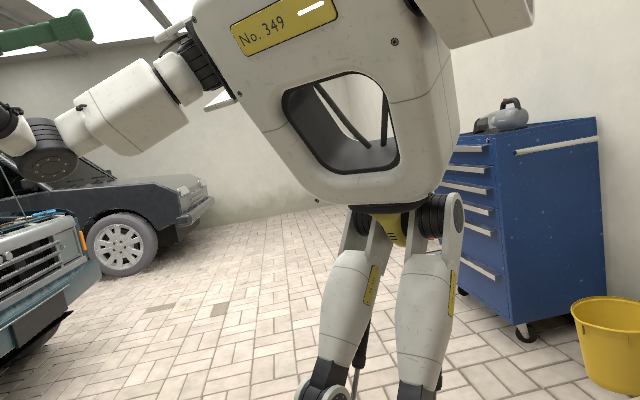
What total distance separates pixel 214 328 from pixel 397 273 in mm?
1360

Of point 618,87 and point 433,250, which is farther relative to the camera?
point 433,250

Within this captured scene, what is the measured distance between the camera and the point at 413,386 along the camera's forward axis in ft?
2.278

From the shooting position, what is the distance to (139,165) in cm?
598.2

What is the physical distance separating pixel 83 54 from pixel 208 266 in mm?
4035

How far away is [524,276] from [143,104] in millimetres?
1609

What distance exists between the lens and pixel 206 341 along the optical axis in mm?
2281

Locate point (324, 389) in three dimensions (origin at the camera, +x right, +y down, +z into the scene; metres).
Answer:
(0.009, 0.397, 0.791)

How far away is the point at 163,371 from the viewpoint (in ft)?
6.645

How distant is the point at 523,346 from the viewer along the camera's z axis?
1711 millimetres

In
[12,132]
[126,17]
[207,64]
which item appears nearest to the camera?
[12,132]

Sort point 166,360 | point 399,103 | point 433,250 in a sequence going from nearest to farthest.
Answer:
point 399,103 < point 166,360 < point 433,250

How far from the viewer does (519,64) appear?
1.994 m

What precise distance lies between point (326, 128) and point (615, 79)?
52.27 inches

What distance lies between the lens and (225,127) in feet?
19.907

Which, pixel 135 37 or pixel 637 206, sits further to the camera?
pixel 135 37

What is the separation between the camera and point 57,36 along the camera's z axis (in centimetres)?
45.4

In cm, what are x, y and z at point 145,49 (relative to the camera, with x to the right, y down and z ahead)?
(-267.5, -230.7, 578.1)

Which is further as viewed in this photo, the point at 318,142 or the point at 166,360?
the point at 166,360

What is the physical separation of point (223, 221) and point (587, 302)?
5.438 metres

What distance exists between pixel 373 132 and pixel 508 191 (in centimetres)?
358.9

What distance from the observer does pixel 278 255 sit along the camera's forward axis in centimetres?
389.3

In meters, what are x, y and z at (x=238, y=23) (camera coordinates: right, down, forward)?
(-0.140, -0.303, 0.647)
